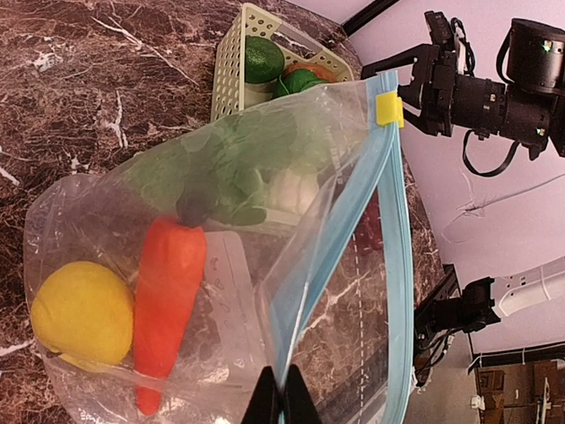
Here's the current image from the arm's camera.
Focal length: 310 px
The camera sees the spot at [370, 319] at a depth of 44 centimeters.
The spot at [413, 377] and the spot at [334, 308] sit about 25 centimeters from each other.
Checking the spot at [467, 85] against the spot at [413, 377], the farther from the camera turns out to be the spot at [413, 377].
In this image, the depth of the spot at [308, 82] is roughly 40 centimeters.
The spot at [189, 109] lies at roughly 34 centimeters from the camera.
